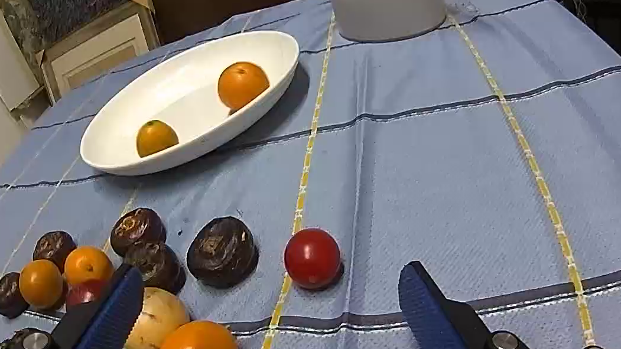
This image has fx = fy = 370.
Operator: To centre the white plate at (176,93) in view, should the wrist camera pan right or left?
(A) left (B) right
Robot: A
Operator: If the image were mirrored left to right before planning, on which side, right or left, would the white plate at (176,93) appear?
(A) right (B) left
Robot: A
